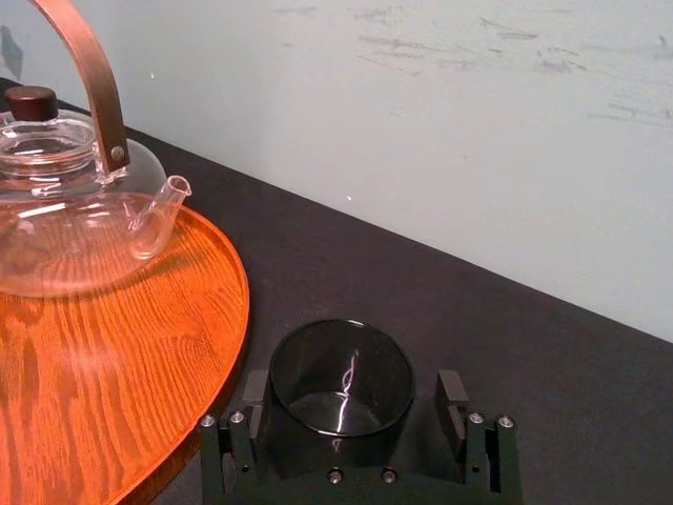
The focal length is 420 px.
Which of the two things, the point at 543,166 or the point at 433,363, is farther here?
the point at 543,166

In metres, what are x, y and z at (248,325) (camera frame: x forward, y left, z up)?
(0.266, 0.058, -0.043)

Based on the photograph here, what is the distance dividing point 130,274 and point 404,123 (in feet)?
0.812

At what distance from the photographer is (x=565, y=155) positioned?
0.300 meters

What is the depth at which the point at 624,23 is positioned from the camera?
252 mm

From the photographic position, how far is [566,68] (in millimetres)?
277

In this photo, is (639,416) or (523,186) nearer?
(639,416)

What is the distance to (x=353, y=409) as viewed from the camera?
224 mm

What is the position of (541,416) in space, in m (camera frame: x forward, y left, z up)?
(0.243, -0.119, -0.093)

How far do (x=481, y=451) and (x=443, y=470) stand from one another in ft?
0.248

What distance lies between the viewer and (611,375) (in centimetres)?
27.5

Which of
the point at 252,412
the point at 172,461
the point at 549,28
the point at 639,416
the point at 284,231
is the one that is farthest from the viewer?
the point at 284,231

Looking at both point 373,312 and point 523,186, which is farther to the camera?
point 523,186

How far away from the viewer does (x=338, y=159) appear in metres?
0.408

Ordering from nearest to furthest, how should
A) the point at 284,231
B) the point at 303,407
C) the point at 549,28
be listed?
the point at 303,407
the point at 549,28
the point at 284,231

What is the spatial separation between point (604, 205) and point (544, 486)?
202 millimetres

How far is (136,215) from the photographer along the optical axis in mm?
270

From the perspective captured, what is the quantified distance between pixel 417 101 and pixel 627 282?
0.711 feet

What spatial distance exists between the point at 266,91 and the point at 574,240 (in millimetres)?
317

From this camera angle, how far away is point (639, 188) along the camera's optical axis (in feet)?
0.934

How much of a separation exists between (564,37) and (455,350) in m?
0.220

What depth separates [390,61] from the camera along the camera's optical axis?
1.111 feet

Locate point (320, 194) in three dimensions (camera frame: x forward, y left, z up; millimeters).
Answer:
(440, 20, 69)
